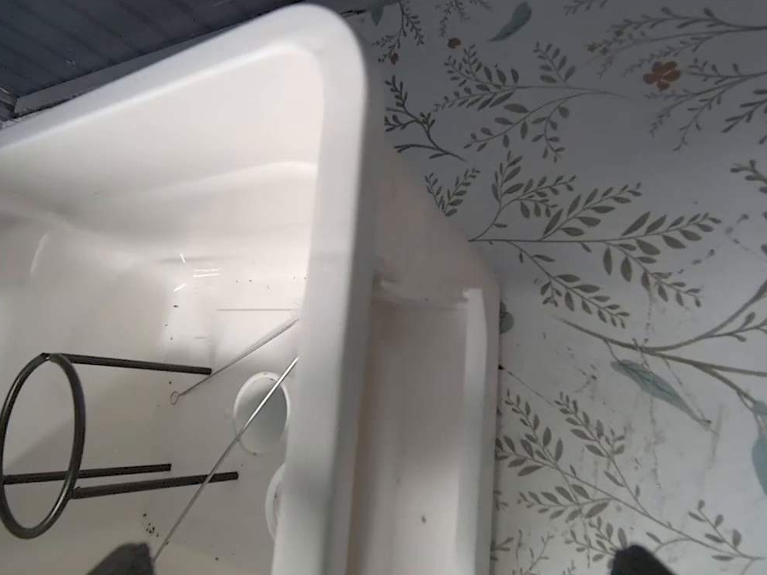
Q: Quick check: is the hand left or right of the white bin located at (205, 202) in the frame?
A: right
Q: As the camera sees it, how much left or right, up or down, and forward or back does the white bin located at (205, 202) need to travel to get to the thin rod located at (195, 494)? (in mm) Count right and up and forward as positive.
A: (-43, -175, 105)
